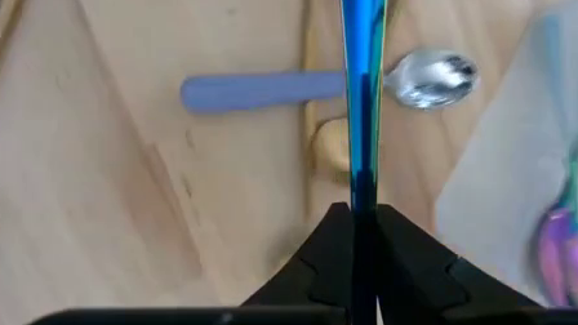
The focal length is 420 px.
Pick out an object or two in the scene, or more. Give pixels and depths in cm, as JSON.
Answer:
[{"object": "iridescent blue spoon", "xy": [358, 56], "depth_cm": 9.0}, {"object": "silver spoon", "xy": [431, 78], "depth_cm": 23.0}]

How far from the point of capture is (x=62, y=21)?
20.2 centimetres

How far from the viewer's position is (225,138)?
0.22 meters

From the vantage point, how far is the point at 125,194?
21.6cm

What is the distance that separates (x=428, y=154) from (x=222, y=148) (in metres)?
0.12

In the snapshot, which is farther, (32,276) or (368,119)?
(32,276)

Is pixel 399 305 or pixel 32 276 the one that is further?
pixel 32 276

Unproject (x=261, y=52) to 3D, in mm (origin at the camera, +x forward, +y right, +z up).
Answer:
(223, -14, 59)

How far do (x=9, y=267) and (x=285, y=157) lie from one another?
0.457 feet

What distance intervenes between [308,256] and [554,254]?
234 millimetres

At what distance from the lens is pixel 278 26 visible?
0.22 metres

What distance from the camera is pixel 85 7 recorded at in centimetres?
20.4

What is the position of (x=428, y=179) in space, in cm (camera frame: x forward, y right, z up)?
(25.3, 8.7, -1.1)

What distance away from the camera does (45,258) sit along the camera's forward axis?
211mm

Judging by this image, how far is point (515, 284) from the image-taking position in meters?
0.28

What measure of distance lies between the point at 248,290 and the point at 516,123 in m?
0.20

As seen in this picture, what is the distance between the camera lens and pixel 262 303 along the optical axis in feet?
0.20

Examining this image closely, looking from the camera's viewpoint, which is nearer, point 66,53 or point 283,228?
point 66,53
